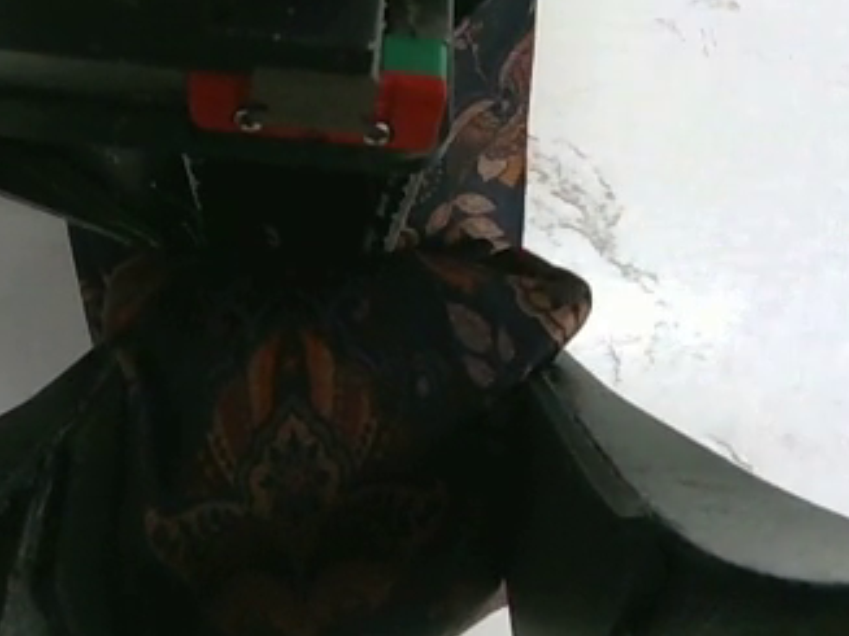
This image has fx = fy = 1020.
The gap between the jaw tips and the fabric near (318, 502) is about 40mm.
